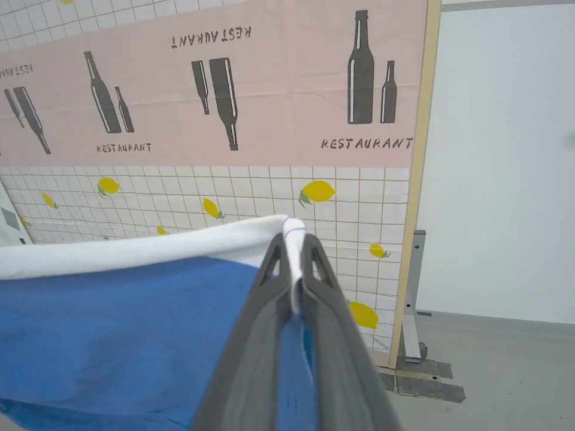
**What's the 3D distance the restaurant panel @ x=262, y=120 to the plain white wall @ x=532, y=179? Answer in centimetres. Digits only.**
63

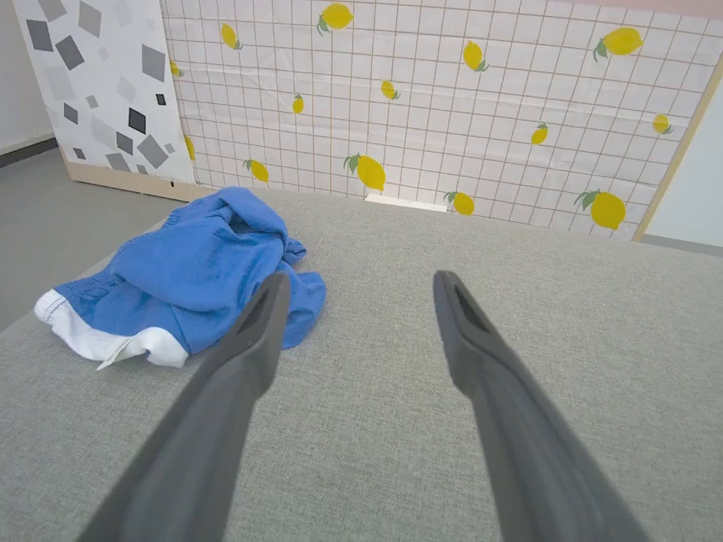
**What's the 3D distance the shorts @ x=190, y=272 to the spot at x=656, y=490? Answer in centimetres. Digits only.**
30

